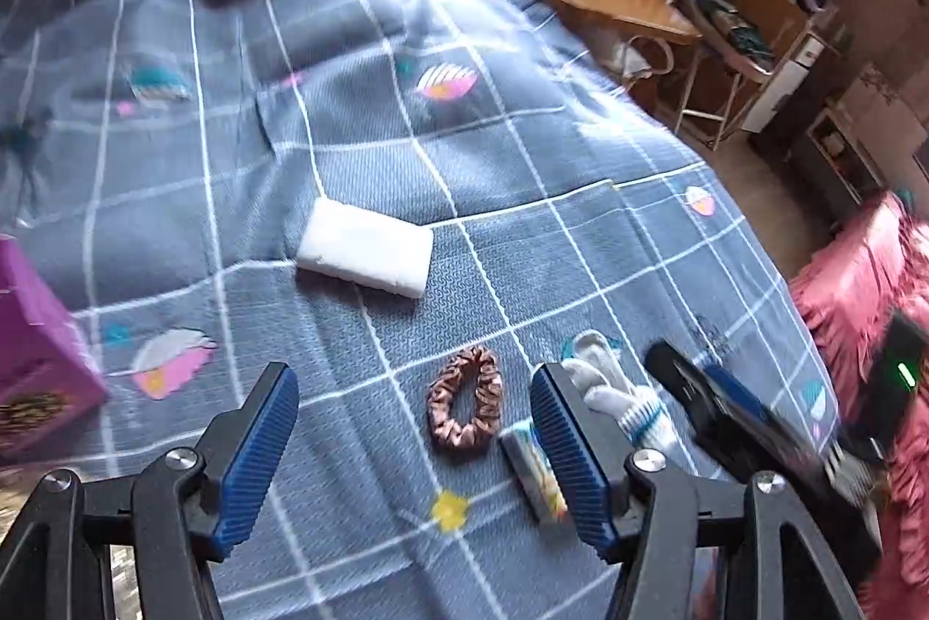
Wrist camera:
the white rectangular sponge block distance to camera:
32.8 cm
the white rectangular sponge block overall length:
9.7 cm
